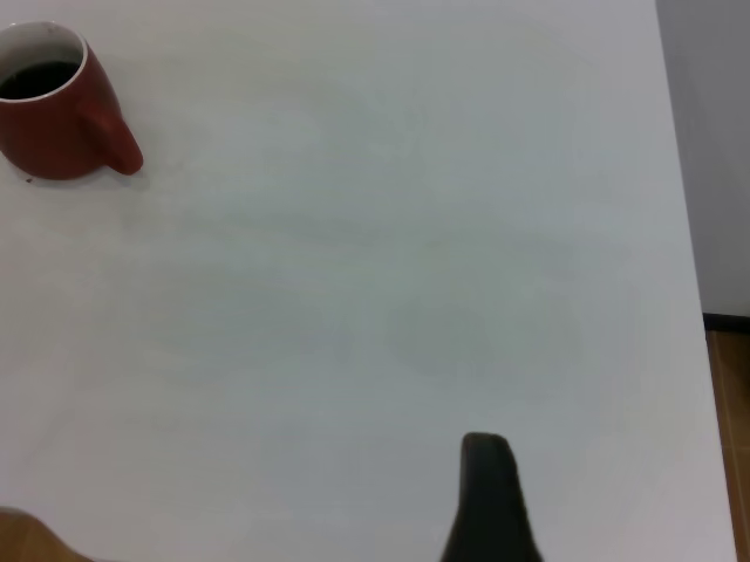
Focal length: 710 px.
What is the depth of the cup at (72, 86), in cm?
53.2
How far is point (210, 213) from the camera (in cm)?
55.9
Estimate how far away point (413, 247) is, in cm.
55.8
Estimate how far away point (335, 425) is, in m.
0.489
